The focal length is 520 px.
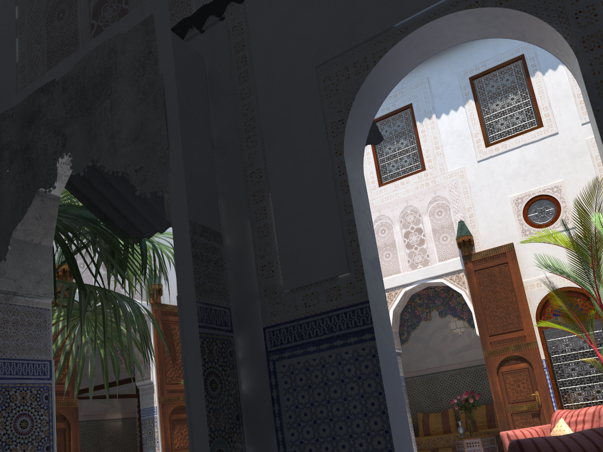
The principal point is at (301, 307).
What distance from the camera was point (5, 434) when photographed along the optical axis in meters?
2.17

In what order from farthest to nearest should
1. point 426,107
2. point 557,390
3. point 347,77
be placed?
1. point 426,107
2. point 557,390
3. point 347,77

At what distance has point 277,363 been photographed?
70.4 inches

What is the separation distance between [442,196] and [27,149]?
16.7ft

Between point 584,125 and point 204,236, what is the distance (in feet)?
17.7

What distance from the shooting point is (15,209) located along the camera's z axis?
2.24m

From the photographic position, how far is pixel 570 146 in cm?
569

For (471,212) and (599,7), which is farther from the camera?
(471,212)

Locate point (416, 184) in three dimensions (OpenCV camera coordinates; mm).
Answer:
(1463, -1564, 6557)

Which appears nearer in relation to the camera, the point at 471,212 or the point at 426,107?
the point at 471,212

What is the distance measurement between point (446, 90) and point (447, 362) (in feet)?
13.5

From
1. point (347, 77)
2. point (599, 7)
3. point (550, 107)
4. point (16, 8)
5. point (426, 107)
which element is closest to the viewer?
point (599, 7)

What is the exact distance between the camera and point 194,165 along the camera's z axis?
6.35 ft

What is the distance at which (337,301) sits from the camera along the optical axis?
1.70 m

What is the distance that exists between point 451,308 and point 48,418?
16.7ft

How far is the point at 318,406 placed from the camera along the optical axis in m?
1.69

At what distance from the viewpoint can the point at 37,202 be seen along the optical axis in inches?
97.1

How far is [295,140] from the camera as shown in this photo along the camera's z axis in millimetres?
1861

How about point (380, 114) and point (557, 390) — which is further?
point (380, 114)

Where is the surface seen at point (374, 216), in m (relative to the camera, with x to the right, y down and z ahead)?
(0.97, -1.20, 6.80)

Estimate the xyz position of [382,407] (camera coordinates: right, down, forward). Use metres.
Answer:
(0.25, 0.31, 1.57)

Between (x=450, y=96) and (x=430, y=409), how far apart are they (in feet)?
15.5

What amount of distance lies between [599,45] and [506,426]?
4.87m
